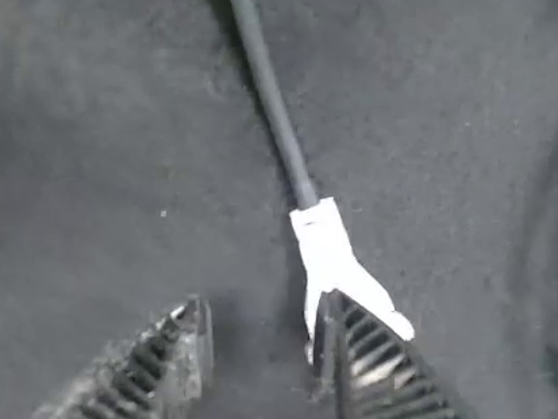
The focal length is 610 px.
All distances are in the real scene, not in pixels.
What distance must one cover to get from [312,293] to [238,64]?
5.8cm

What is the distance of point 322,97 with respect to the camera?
0.138 meters

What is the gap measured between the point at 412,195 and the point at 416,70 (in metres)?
0.029

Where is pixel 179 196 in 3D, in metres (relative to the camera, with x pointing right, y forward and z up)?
(-0.023, 0.139, 0.003)

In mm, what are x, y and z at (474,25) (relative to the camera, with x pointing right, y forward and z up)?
(43, 138, 40)

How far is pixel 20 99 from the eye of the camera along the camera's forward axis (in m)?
0.128

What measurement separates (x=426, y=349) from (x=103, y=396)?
9.3 cm

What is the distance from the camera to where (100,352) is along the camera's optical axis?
147 mm

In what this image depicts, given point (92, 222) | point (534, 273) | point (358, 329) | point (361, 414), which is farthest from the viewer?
point (534, 273)

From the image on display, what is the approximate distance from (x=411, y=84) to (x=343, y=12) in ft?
0.072

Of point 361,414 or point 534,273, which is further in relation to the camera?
point 534,273

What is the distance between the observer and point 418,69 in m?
0.139

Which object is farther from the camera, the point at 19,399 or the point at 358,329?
the point at 19,399

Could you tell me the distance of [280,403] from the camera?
0.160 metres

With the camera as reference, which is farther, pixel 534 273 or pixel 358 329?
pixel 534 273

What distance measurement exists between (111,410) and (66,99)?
67 mm

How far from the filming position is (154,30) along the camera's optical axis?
12.8 cm

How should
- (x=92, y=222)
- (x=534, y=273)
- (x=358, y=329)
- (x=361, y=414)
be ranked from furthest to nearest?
(x=534, y=273) → (x=92, y=222) → (x=358, y=329) → (x=361, y=414)

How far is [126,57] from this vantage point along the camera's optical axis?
129 millimetres

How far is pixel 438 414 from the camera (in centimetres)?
9.2

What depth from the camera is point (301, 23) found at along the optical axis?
0.434 ft

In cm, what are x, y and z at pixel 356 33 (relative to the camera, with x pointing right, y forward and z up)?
(1.6, 13.5, 3.8)

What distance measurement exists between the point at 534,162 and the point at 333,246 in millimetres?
52
